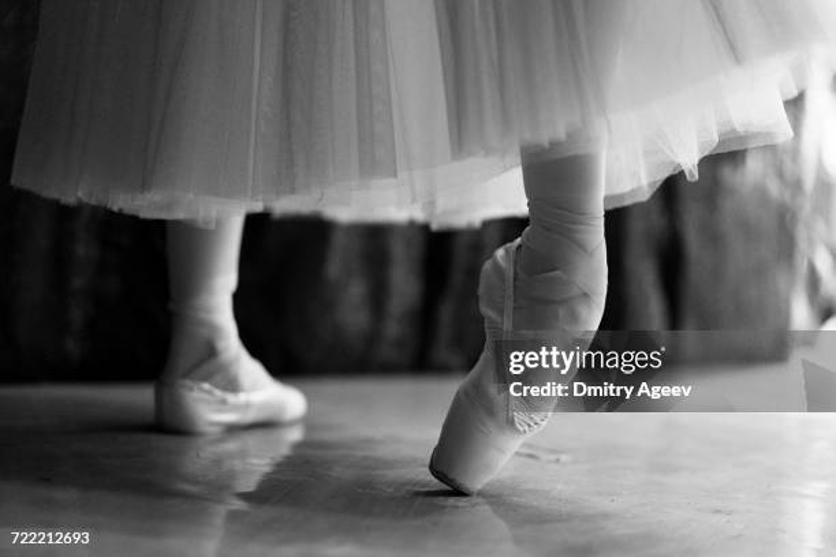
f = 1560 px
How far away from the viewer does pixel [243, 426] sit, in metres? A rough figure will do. It's about 1.84 metres away.
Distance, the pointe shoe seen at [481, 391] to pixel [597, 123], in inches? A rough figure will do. My estimate is 10 inches.
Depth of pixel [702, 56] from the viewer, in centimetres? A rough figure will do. It's about 132 centimetres away.
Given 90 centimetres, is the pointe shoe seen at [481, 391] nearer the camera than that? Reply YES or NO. NO.
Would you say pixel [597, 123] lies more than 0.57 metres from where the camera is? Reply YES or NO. YES.
